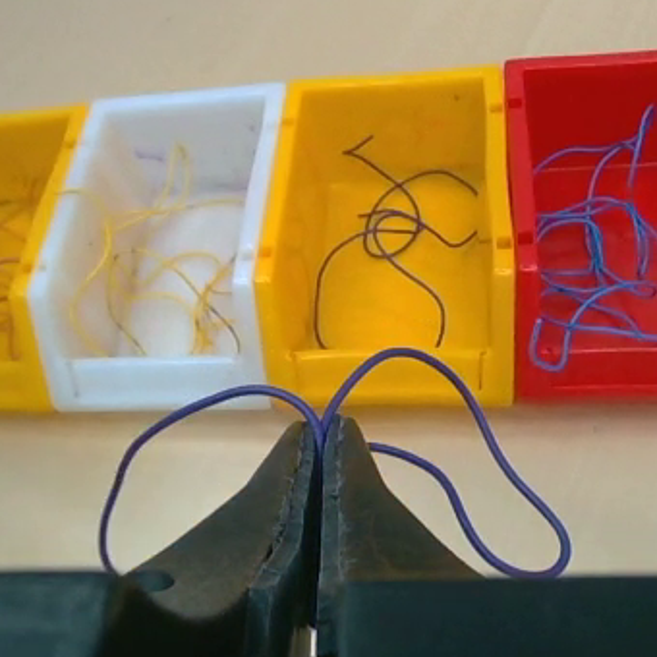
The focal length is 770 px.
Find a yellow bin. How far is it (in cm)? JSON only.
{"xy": [389, 248], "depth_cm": 45.0}
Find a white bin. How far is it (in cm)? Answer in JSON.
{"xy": [151, 310], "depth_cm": 45.7}
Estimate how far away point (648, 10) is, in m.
0.525
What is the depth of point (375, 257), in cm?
44.8
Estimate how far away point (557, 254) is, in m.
0.428
